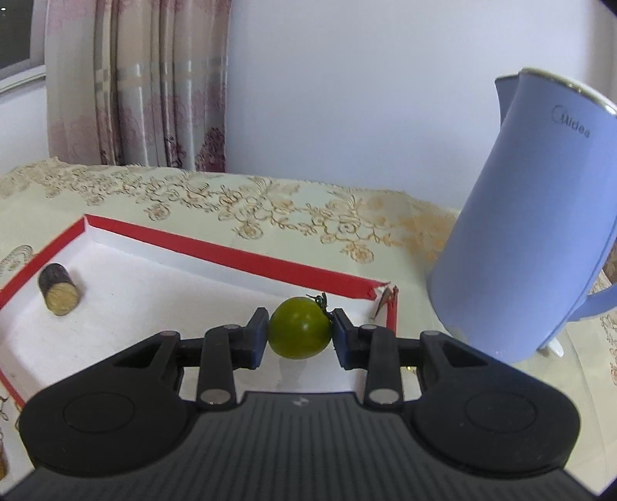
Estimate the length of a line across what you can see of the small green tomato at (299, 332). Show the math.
True size ~ 2.9 cm
Opposite edges: (294, 297), (304, 359)
Size in pixels = sqrt((304 - 294)**2 + (359 - 297)**2) = 63 px
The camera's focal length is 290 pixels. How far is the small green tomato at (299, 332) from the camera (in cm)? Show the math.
Distance from the camera = focal length * true size / size in pixels = 290 * 2.9 / 63 = 13.3 cm
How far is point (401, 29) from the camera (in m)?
0.606
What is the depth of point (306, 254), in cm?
28.8
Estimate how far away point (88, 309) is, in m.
0.192
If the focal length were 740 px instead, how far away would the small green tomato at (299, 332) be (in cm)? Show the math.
Distance from the camera = focal length * true size / size in pixels = 740 * 2.9 / 63 = 34.1 cm
